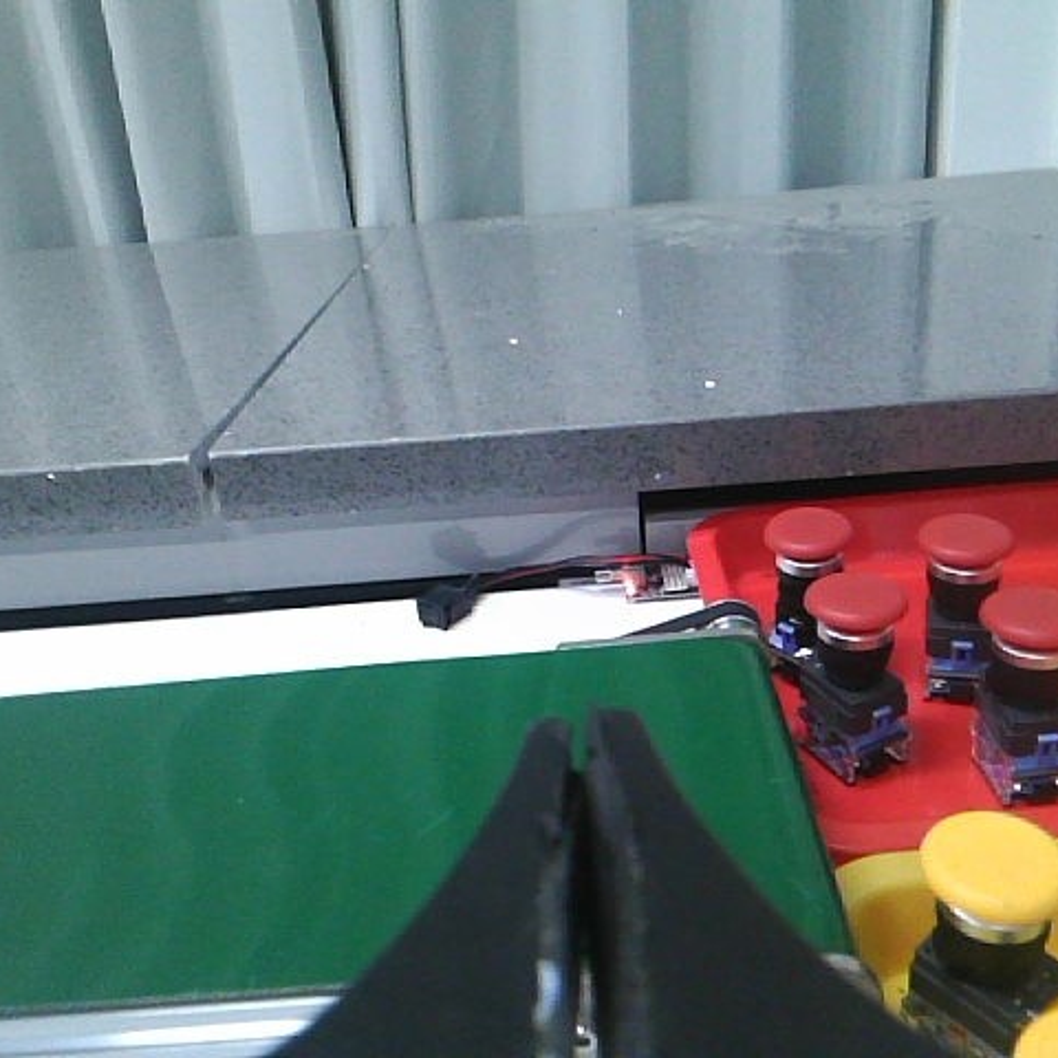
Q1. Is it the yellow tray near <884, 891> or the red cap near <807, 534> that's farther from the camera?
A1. The red cap is further.

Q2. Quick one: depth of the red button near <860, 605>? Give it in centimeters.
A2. The red button near <860, 605> sits about 40.7 centimeters away.

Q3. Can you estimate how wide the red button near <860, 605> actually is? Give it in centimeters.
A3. 3.7 centimeters, roughly.

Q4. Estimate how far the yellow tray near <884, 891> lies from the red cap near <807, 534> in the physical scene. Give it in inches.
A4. roughly 6.2 inches

